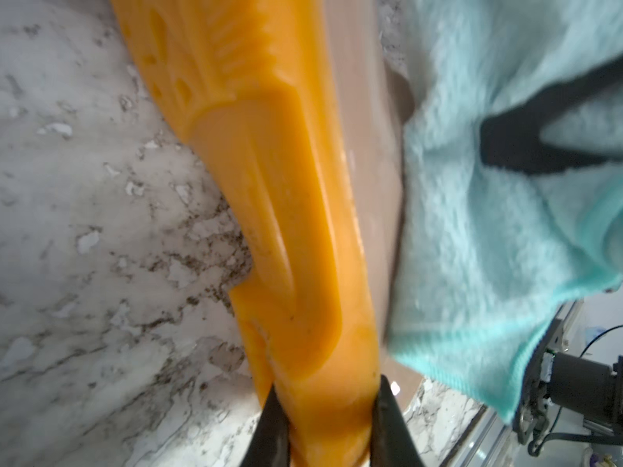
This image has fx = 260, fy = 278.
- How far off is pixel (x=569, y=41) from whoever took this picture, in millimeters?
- Roughly 63 millimeters.
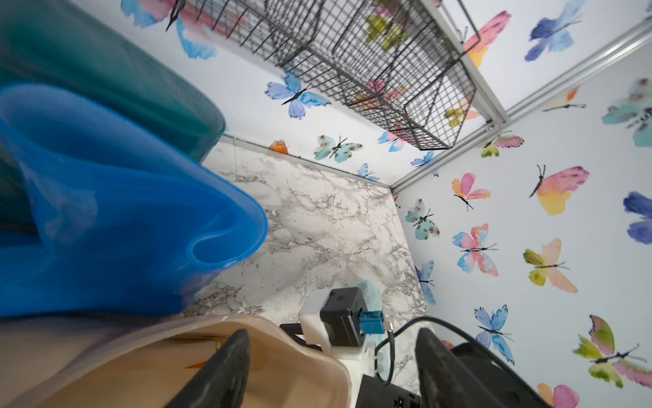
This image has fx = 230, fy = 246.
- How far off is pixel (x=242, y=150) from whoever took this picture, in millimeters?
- Roughly 520 millimeters.
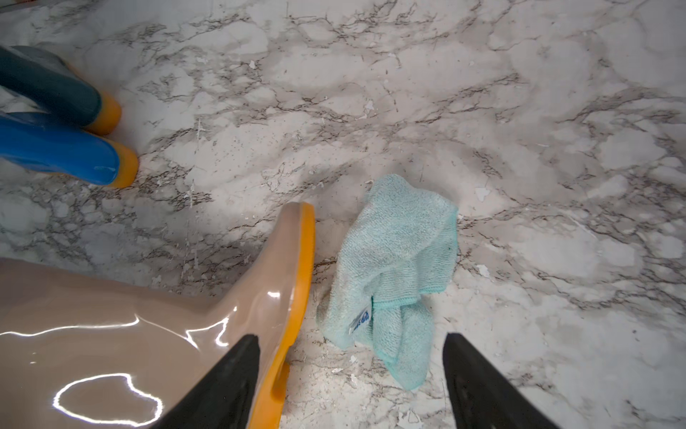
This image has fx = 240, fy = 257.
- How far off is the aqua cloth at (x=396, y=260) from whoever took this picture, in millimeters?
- Roughly 225 millimeters.
